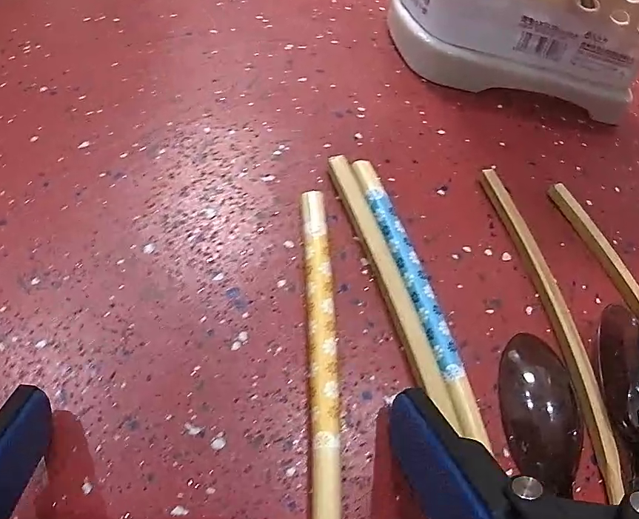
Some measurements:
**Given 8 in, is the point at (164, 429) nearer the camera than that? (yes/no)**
yes

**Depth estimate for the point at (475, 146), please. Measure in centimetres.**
About 18.9 cm from the camera.

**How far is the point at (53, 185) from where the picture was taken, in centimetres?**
Close to 14.6 cm.

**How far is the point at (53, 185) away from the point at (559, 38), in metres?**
Straight line: 0.236 m.

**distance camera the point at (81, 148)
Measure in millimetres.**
Somewhere near 157 mm.

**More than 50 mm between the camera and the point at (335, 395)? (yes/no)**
yes

